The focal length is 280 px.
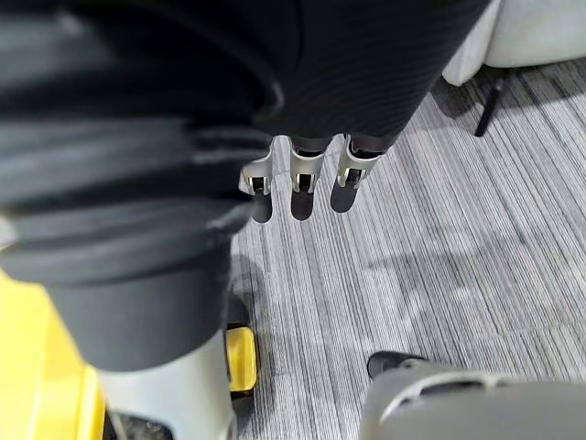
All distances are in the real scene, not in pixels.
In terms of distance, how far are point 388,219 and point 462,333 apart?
23.9 cm

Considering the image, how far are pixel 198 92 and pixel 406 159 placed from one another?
63.1 cm

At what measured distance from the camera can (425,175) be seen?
1.872 feet

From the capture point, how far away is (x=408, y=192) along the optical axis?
57.2 cm

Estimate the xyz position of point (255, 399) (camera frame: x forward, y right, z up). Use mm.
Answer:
(557, -58, -335)

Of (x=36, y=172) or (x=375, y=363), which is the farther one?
(x=375, y=363)

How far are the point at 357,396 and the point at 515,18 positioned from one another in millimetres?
611

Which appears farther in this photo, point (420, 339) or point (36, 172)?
point (420, 339)

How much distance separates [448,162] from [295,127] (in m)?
0.602

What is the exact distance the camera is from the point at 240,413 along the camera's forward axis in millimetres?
547

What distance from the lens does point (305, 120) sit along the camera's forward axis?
0.224 ft

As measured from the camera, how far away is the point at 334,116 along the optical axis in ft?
0.225

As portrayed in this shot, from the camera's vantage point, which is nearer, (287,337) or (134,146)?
(134,146)

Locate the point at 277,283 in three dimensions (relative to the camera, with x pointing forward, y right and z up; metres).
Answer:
(0.612, -0.016, -0.114)

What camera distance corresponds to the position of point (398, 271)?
0.534m

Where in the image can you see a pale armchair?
[536,38]

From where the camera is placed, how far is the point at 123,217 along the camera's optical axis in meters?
0.047

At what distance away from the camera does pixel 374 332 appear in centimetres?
51.8
